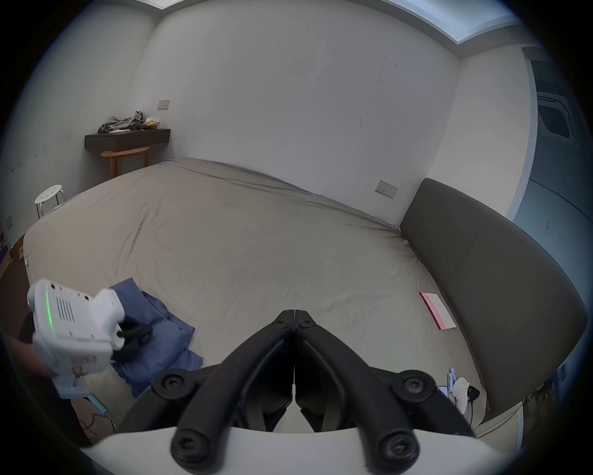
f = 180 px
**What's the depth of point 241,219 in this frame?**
701 mm from the camera.

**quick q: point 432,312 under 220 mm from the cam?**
no

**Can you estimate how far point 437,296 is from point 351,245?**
Just about 525 mm.

